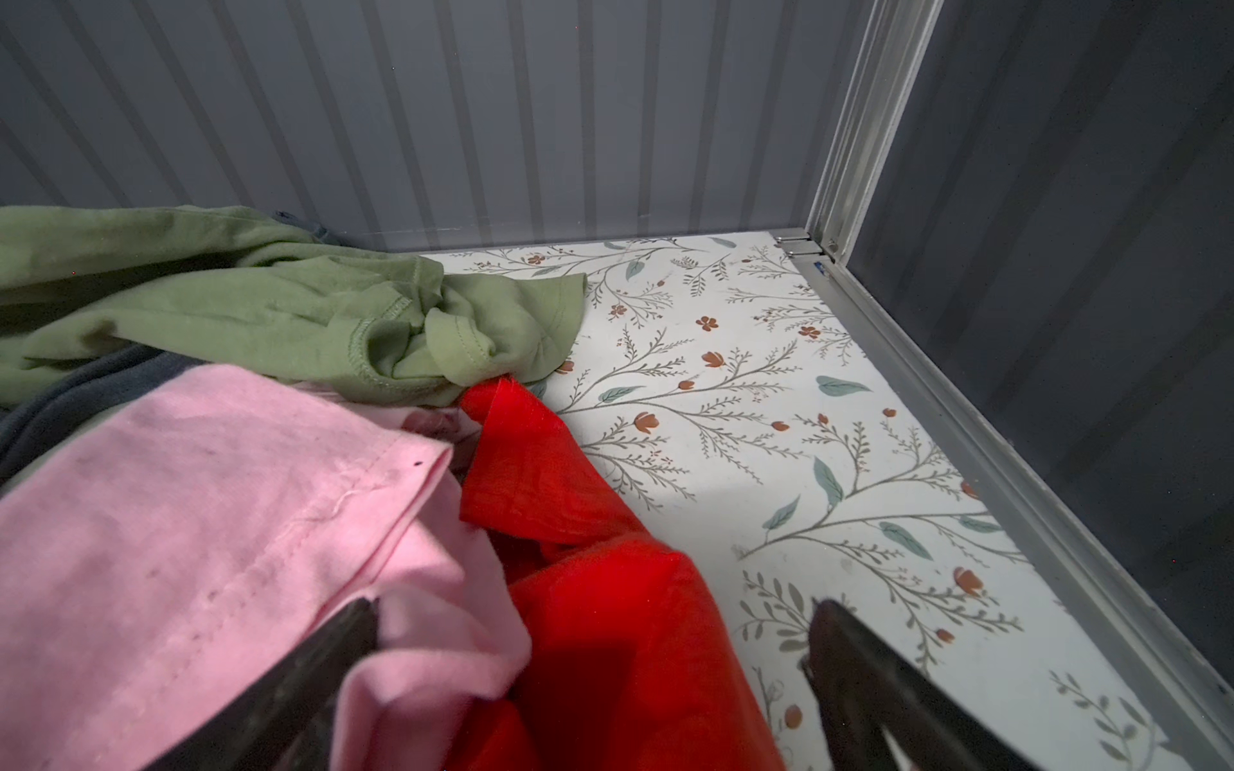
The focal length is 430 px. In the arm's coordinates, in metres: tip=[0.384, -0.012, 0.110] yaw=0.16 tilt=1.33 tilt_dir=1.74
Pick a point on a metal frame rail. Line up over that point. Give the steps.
Metal frame rail: pixel (1001, 467)
Spot straight below the gripper: (591, 649)
Error right in the picture ~ 0.246 m
Error up in the picture ~ 0.125 m
Picture right, in the arm's axes = (cos(yaw), sin(yaw)) = (cos(0.16), sin(0.16)) = (0.987, 0.159)
Picture up, in the arm's axes = (-sin(yaw), cos(yaw)) = (-0.159, 0.987)
Move = error right * picture right + error up * picture up = 0.246 * (0.987, 0.159) + 0.125 * (-0.159, 0.987) = (0.223, 0.162) m
Goal = tip + move = (0.384, -0.012) + (0.223, 0.162) = (0.607, 0.150) m
Distance to move = sqrt(0.223**2 + 0.162**2) = 0.276 m
Lined up before moving (within 0.02 m)? 0.276 >= 0.02, so no
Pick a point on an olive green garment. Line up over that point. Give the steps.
Olive green garment: pixel (268, 313)
Spot straight below the gripper: (591, 649)
Error right in the picture ~ -0.154 m
Error up in the picture ~ 0.137 m
Picture right, in the arm's axes = (cos(yaw), sin(yaw)) = (cos(0.16), sin(0.16)) = (0.987, 0.159)
Picture up, in the arm's axes = (-sin(yaw), cos(yaw)) = (-0.159, 0.987)
Move = error right * picture right + error up * picture up = -0.154 * (0.987, 0.159) + 0.137 * (-0.159, 0.987) = (-0.174, 0.111) m
Goal = tip + move = (0.384, -0.012) + (-0.174, 0.111) = (0.210, 0.099) m
Distance to move = sqrt((-0.174)**2 + 0.111**2) = 0.206 m
Lined up before moving (within 0.02 m)? 0.206 >= 0.02, so no
